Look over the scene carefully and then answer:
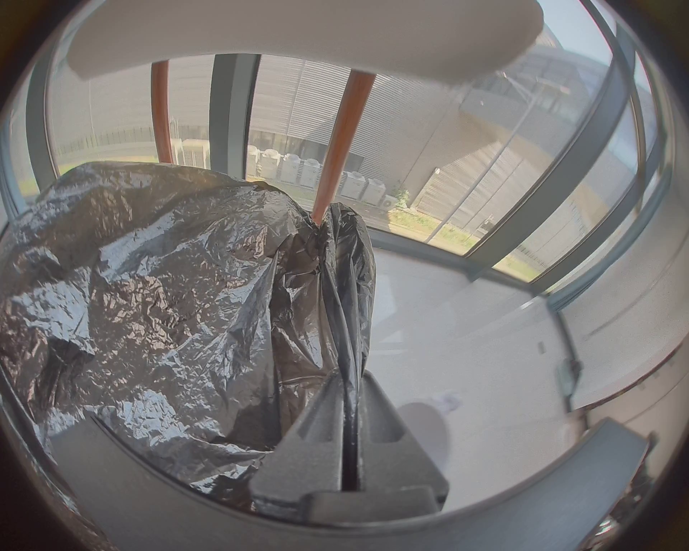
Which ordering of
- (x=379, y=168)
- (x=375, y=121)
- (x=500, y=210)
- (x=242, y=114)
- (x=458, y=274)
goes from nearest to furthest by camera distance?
(x=242, y=114) < (x=375, y=121) < (x=379, y=168) < (x=500, y=210) < (x=458, y=274)

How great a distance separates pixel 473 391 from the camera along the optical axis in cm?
67.0

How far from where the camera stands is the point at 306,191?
758 mm

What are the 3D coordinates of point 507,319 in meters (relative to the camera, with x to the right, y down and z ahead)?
(1.234, 0.332, 1.115)

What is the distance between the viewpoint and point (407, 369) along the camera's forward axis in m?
0.633

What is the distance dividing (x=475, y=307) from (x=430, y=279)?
0.394m

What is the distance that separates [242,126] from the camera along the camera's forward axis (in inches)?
18.58

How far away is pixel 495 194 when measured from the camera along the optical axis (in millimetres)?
795

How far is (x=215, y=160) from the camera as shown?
0.448m

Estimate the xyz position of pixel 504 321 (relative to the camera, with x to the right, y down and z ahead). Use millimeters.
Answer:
(1169, 337, 1079)

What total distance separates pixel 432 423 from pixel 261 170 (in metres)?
1.177

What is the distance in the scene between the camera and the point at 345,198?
798 mm

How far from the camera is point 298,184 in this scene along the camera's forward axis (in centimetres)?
72.7

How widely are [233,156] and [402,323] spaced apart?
2.920ft

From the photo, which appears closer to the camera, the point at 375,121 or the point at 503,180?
the point at 375,121

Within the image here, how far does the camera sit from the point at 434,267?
42.08 inches

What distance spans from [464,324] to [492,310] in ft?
1.412

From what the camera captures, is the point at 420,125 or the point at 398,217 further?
the point at 398,217

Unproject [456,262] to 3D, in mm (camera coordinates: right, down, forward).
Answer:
(737, -86, 1118)

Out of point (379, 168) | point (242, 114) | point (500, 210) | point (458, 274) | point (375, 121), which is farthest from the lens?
point (458, 274)

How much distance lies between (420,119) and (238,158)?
26.67 inches

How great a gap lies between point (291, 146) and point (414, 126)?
467mm

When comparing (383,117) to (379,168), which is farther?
(379,168)
